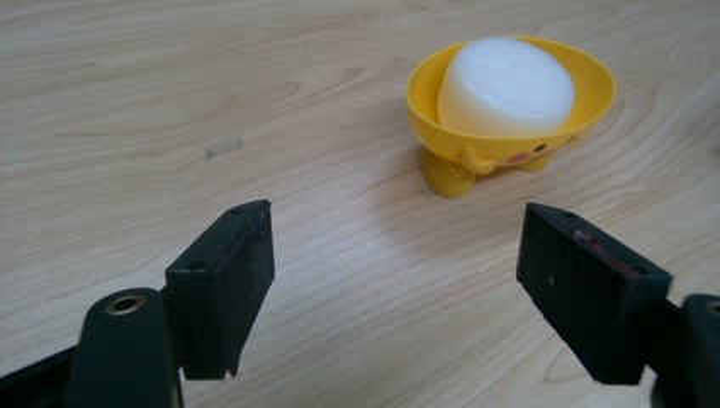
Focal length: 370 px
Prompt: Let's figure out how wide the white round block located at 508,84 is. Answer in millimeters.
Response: 64 mm

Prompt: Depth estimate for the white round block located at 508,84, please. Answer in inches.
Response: 6.9 in

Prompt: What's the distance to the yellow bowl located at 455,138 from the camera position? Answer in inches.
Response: 6.6 in

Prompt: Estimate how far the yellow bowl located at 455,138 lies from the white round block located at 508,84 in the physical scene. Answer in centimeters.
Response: 3.9 cm

